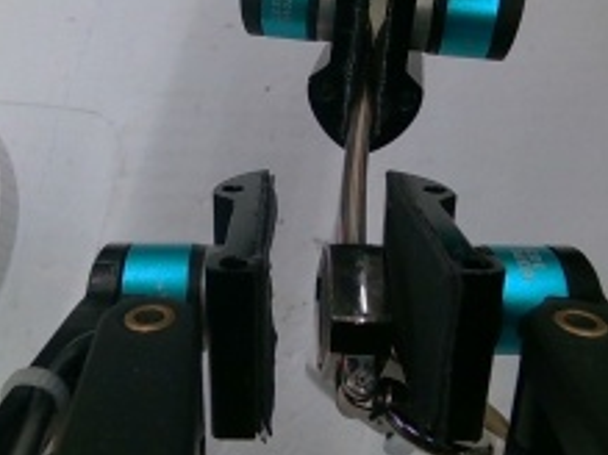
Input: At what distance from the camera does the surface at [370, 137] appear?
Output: 9.7 centimeters
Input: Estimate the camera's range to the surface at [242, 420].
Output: 8.2 centimeters
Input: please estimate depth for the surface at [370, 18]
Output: 9.1 centimeters
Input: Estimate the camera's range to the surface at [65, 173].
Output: 28.3 centimeters
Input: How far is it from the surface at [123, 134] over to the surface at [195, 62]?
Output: 5.2 centimeters
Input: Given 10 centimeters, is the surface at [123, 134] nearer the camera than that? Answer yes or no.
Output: no
